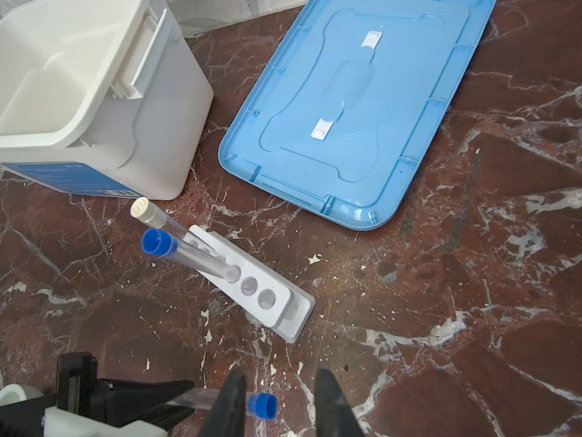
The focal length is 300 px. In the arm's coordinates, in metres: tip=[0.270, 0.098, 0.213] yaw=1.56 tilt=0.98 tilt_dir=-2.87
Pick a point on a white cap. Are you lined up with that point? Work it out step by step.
White cap: pixel (145, 209)
Spot straight below the gripper: (359, 373)
Gap right in the image ≈ -0.109 m
Gap up in the image ≈ 0.097 m
Image right, in the arm's axes = (cos(yaw), sin(yaw)) = (cos(1.56), sin(1.56)) = (0.011, 1.000)
Image up, in the arm's axes = (-sin(yaw), cos(yaw)) = (-1.000, 0.011)
Move = gap right × image right + gap up × image up = -0.109 × (0.011, 1.000) + 0.097 × (-1.000, 0.011) = (-0.098, -0.108) m
Goal = tip + move = (0.270, 0.098) + (-0.098, -0.108) = (0.172, -0.010) m
Distance to move = √((-0.098)² + (-0.108)²) = 0.146 m
Lined up (within 0.02 m)? 0.146 ≥ 0.02, so no
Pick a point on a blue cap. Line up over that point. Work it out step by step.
Blue cap: pixel (160, 245)
Spot straight below the gripper: (359, 373)
Gap right in the image ≈ -0.090 m
Gap up in the image ≈ 0.069 m
Image right, in the arm's axes = (cos(yaw), sin(yaw)) = (cos(1.56), sin(1.56)) = (0.011, 1.000)
Image up, in the arm's axes = (-sin(yaw), cos(yaw)) = (-1.000, 0.011)
Move = gap right × image right + gap up × image up = -0.090 × (0.011, 1.000) + 0.069 × (-1.000, 0.011) = (-0.070, -0.089) m
Goal = tip + move = (0.270, 0.098) + (-0.070, -0.089) = (0.200, 0.009) m
Distance to move = √((-0.070)² + (-0.089)²) = 0.113 m
Lined up already (within 0.02 m)? 0.113 ≥ 0.02, so no
